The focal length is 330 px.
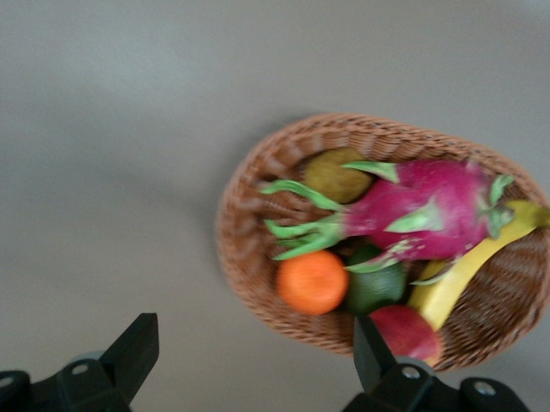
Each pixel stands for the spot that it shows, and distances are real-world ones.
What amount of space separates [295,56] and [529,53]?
0.822 feet

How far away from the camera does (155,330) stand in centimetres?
14.8

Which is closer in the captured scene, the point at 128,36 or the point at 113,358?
the point at 113,358

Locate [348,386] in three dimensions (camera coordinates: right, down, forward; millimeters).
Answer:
(91, 228, 426)

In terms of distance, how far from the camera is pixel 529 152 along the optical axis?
36.9 cm

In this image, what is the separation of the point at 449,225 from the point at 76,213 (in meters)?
0.412

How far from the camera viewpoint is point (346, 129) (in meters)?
0.315

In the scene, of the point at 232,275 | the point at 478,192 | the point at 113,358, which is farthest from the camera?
the point at 232,275

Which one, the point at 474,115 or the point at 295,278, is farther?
the point at 474,115

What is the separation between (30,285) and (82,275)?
73 millimetres

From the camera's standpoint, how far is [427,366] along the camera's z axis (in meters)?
0.110

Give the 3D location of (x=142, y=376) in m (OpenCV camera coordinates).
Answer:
(-0.055, 0.067, 0.133)

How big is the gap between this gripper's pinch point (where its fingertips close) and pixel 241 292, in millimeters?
186

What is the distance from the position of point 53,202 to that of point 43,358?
21.3cm

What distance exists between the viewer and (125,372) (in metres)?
0.118

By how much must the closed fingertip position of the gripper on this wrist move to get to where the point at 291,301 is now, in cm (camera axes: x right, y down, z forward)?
(2.4, 2.7, 15.8)

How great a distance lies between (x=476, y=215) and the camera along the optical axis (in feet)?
0.911

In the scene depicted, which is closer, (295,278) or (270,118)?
(295,278)

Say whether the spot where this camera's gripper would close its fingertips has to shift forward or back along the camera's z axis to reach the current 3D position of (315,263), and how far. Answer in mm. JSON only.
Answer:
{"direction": "forward", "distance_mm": 158}

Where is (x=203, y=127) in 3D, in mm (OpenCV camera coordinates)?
(-86, -95, 383)

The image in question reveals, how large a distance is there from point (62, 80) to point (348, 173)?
1.126 ft

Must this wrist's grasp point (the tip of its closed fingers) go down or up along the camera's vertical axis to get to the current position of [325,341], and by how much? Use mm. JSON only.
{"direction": "down", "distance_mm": 77}

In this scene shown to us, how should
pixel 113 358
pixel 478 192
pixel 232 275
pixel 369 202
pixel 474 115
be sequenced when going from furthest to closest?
pixel 474 115, pixel 232 275, pixel 369 202, pixel 478 192, pixel 113 358

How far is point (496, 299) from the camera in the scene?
37.9 cm

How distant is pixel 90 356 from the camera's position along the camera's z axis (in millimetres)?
436

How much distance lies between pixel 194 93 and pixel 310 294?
0.255 m

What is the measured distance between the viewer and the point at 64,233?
412 mm
